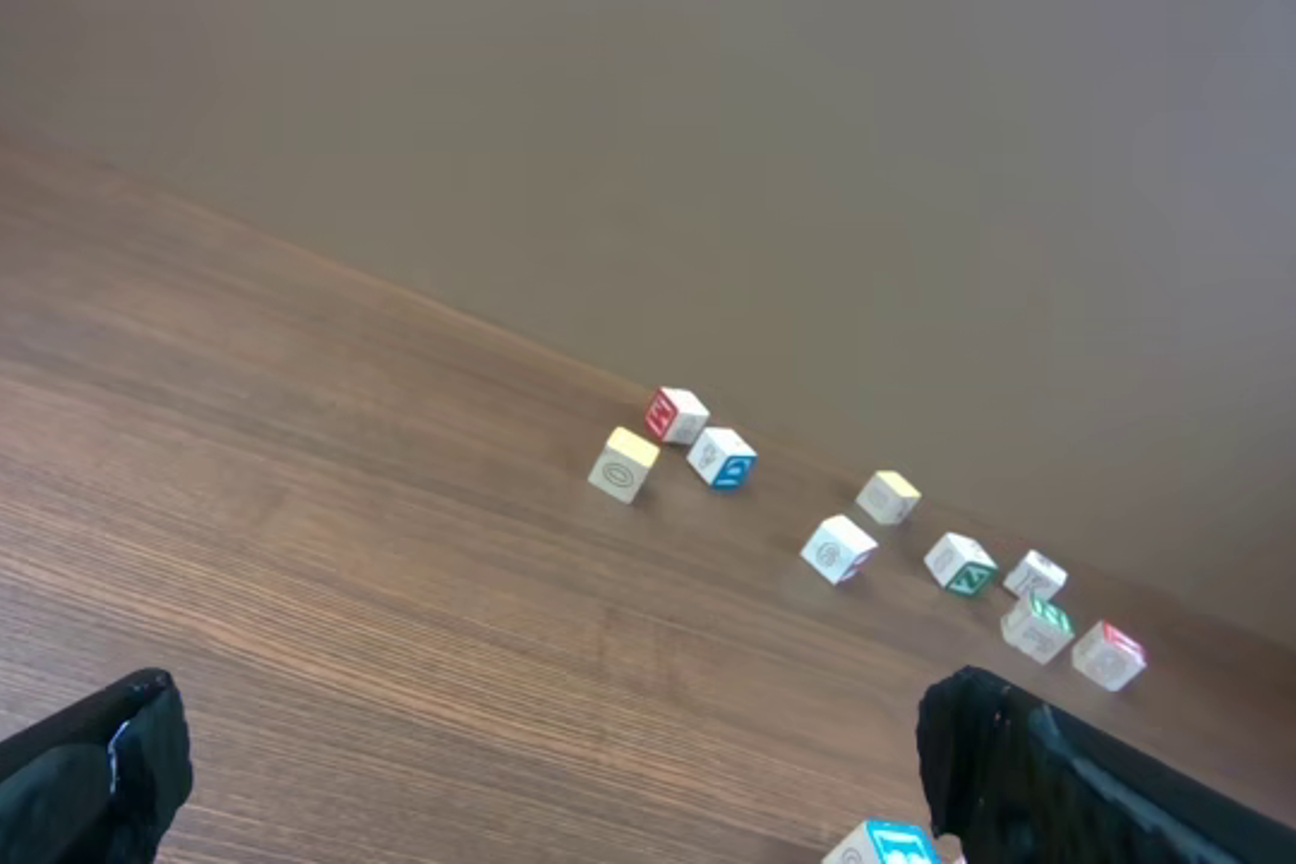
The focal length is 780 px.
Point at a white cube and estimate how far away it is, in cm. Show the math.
Position in the image: (841, 548)
Edge pixels: (817, 570), (857, 529)
Span in the image = sqrt((857 - 817)^2 + (570 - 529)^2) = 57 px
Actual span ≈ 3.7 cm
Distance from the camera = focal length * actual span / span in the image = 780 * 3.7 / 57 = 50.6 cm
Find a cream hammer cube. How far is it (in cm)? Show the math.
Position in the image: (958, 560)
Edge pixels: (937, 543), (981, 587)
Span in the image = sqrt((981 - 937)^2 + (587 - 543)^2) = 62 px
Actual span ≈ 4.3 cm
Distance from the camera = focal length * actual span / span in the image = 780 * 4.3 / 62 = 54.1 cm
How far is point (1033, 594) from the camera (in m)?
0.537
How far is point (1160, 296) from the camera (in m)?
0.590
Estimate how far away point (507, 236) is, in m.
0.590
